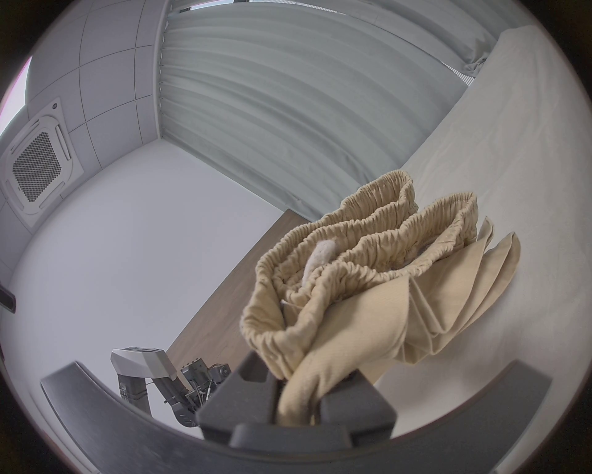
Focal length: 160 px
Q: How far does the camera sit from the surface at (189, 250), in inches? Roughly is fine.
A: Approximately 39in.
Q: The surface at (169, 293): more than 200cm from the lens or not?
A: no
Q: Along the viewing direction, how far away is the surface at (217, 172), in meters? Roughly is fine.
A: The depth is 1.49m.
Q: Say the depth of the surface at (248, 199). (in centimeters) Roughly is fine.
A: I'd say 143cm.
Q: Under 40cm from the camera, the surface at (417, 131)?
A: no
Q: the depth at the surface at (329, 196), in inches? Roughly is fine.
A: Looks like 47in.
